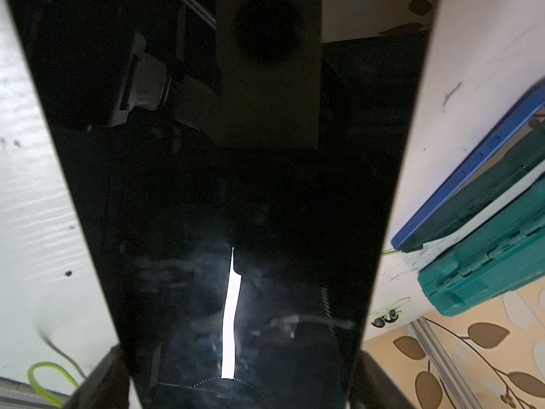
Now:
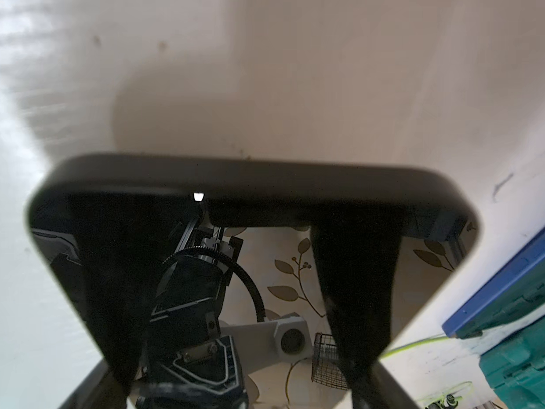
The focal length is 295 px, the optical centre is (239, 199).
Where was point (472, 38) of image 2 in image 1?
out of view
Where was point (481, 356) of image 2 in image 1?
[419, 271]
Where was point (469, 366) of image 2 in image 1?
[409, 281]
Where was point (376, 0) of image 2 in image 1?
out of view
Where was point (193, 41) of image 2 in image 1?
out of view
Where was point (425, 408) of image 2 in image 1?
[371, 324]
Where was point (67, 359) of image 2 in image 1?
[49, 273]
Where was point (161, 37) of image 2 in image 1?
out of view
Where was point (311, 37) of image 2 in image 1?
out of view
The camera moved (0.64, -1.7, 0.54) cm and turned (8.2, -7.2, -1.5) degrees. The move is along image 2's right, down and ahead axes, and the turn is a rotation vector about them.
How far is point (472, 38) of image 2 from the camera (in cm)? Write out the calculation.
Match in image 1: out of view, so can't triangulate
Depth by eye: about 6.9 cm
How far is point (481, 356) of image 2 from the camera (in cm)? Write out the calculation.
Match in image 1: (419, 271)
Lens distortion: small, but non-square pixels can throw off triangulation
Depth by eye: about 32.2 cm
